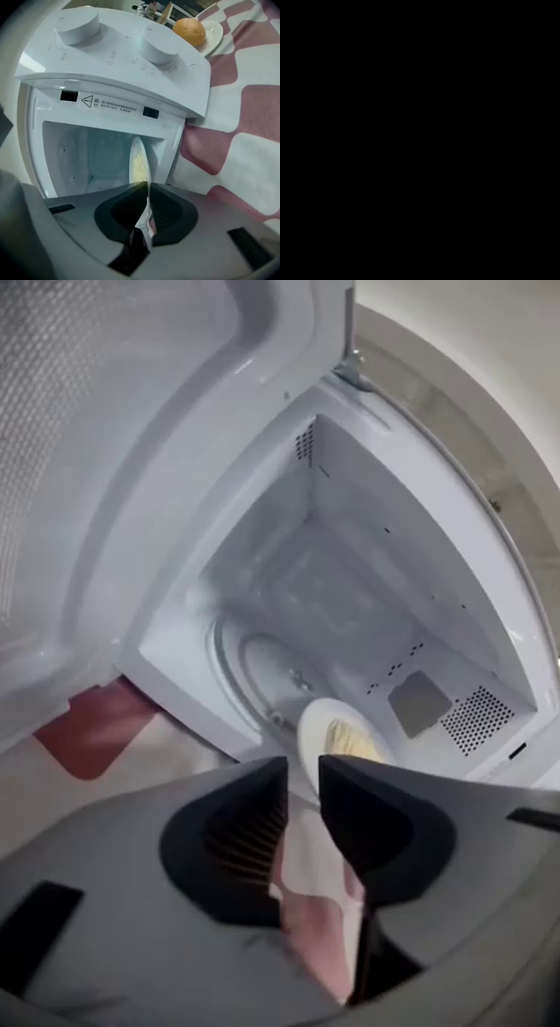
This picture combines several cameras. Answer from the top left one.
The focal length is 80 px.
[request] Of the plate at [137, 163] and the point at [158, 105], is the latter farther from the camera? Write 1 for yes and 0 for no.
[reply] 0
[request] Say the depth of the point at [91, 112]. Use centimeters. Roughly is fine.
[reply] That's 8 centimeters.
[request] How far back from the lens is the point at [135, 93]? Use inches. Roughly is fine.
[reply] 3 inches or so.
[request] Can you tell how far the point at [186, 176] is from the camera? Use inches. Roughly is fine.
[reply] The depth is 5 inches.
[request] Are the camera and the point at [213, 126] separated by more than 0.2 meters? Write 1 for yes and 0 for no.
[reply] 0
